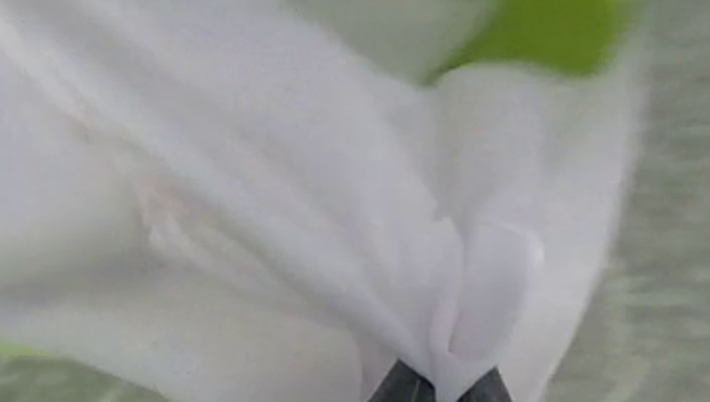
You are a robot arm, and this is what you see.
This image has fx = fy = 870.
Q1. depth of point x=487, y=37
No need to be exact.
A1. Around 0.39 m

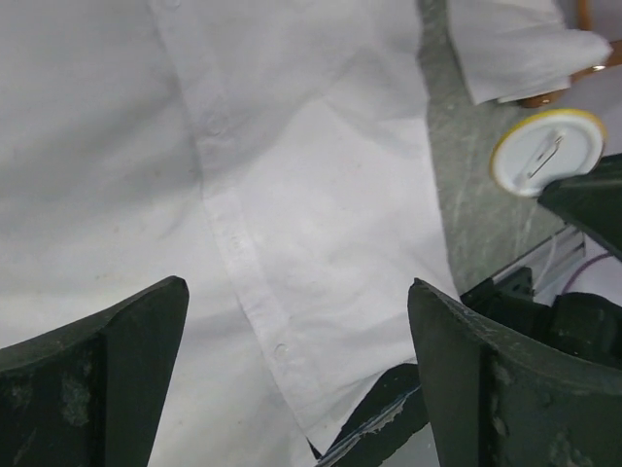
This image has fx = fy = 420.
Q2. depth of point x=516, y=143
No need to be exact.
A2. Around 0.17 m

